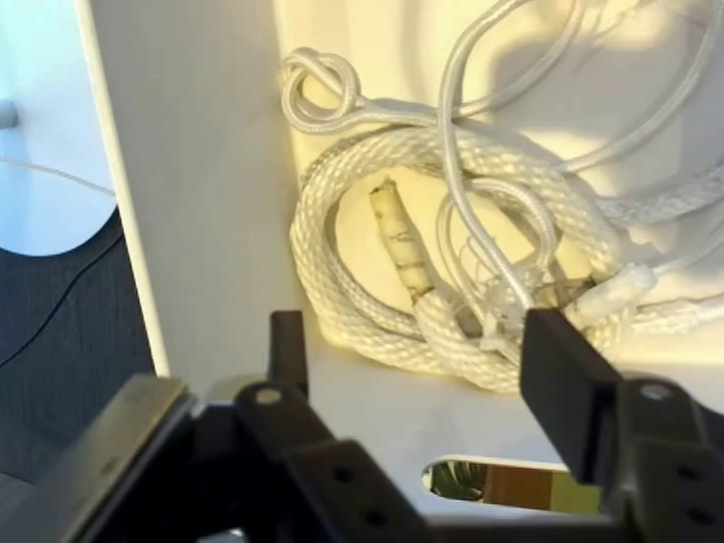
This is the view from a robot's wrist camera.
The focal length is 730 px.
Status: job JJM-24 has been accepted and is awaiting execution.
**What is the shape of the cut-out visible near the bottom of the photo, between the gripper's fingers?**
It is an elongated slot with rounded corners.

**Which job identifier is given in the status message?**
JJM-24

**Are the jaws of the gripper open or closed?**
They are open.

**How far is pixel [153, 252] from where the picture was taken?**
It's about 0.283 meters away.

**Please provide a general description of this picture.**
A dark two-fingered gripper is positioned over a white container holding several pale ropes and cords.

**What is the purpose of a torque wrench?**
It is used to tighten a fastener to a specified torque.

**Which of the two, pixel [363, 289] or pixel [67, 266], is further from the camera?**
Pixel [67, 266], I'd say.

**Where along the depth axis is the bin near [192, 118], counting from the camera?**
It's roughly 0.311 meters from the lens.

